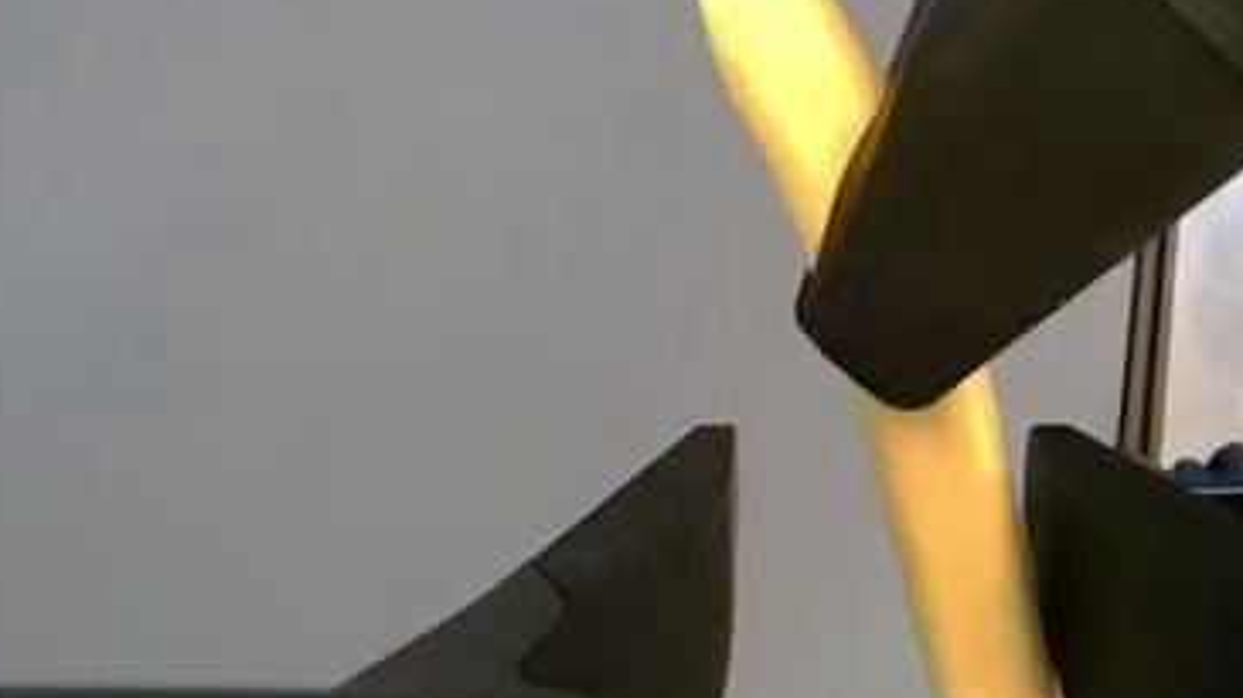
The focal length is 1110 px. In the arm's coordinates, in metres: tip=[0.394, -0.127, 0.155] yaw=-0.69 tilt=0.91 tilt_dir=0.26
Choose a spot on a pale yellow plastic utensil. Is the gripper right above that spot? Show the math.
Pale yellow plastic utensil: pixel (791, 59)
Going straight down, the gripper lands at: (878, 469)
Offset right in the picture ≈ -0.026 m
Offset up in the picture ≈ 0.028 m
Picture right, in the arm's axes = (cos(yaw), sin(yaw)) = (cos(-0.69), sin(-0.69)) = (0.771, -0.637)
Picture up, in the arm's axes = (-sin(yaw), cos(yaw)) = (0.637, 0.771)
Move = offset right × picture right + offset up × picture up = -0.026 × (0.771, -0.637) + 0.028 × (0.637, 0.771) = (-0.002, 0.038) m
Target = tip + move = (0.394, -0.127) + (-0.002, 0.038) = (0.392, -0.089) m
Distance to move = √((-0.002)² + 0.038²) = 0.038 m
Lined up (within 0.02 m)? 0.038 ≥ 0.02, so no
